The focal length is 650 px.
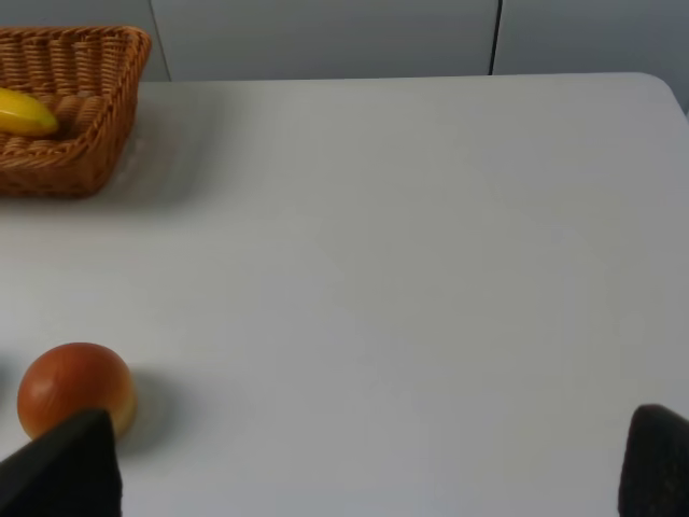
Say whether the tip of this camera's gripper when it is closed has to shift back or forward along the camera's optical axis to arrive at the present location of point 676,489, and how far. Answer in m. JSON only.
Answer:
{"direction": "back", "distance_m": 0.020}

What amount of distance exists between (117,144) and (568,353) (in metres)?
0.40

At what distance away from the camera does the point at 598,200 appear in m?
0.52

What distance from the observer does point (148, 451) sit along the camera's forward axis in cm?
39.2

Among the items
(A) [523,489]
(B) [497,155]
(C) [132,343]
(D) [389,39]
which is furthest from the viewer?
(D) [389,39]

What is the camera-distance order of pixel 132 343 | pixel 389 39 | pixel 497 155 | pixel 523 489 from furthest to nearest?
pixel 389 39, pixel 497 155, pixel 132 343, pixel 523 489

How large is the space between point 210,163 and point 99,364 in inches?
9.66

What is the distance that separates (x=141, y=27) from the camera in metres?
0.71

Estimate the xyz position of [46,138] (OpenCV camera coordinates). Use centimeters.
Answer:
(-26.4, -11.1, 58.5)

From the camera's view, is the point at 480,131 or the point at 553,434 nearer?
the point at 553,434

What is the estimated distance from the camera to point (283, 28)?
0.70 meters

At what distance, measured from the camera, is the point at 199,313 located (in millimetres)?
461

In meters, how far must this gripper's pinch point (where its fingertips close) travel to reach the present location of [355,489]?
0.27

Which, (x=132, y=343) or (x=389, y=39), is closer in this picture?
(x=132, y=343)

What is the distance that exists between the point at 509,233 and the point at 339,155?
16.5cm

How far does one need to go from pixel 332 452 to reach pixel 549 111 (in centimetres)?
38.0

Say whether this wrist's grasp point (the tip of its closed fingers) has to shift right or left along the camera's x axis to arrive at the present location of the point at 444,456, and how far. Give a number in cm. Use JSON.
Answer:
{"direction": "right", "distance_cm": 5.5}

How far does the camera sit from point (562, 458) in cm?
37.6

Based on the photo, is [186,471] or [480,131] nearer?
[186,471]

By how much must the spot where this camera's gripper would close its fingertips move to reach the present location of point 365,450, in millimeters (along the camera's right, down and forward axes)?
(9, 81, 266)

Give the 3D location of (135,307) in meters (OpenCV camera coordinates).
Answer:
(-0.148, 0.032, 0.467)

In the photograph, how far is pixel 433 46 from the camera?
70.9cm

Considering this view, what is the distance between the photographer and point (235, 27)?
705mm

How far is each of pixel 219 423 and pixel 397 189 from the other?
0.24 meters

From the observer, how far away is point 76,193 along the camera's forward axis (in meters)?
0.54

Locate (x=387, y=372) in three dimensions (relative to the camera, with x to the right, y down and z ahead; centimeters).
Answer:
(2.9, 7.1, 42.0)

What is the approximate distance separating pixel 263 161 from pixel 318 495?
0.997 feet
